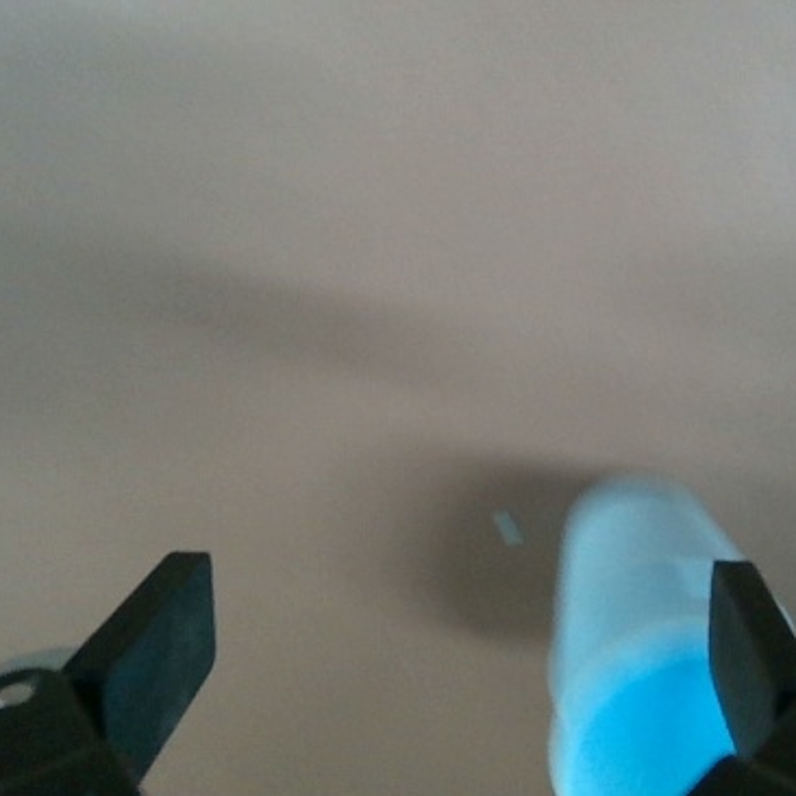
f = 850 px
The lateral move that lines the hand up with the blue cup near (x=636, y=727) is 0.038 m right.
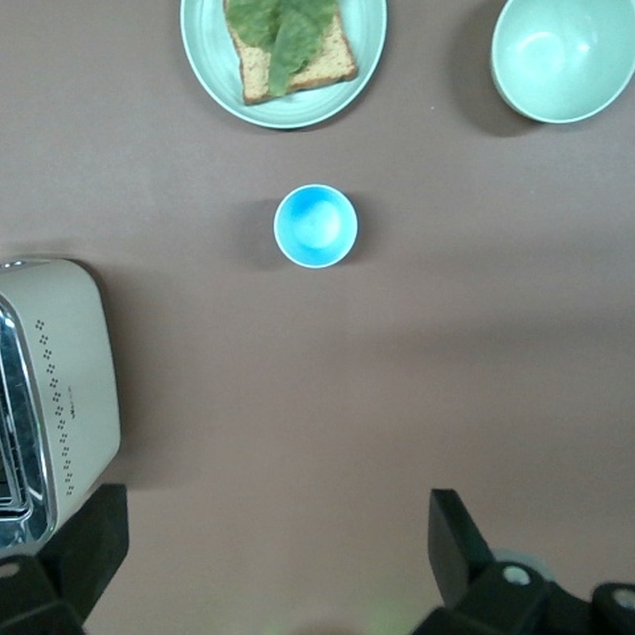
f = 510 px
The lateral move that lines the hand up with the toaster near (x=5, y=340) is 0.236 m left.
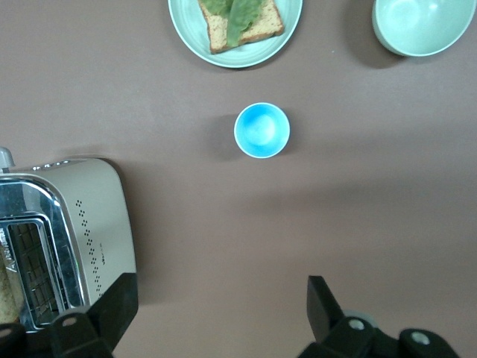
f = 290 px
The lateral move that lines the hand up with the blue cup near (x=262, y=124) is 0.045 m right.
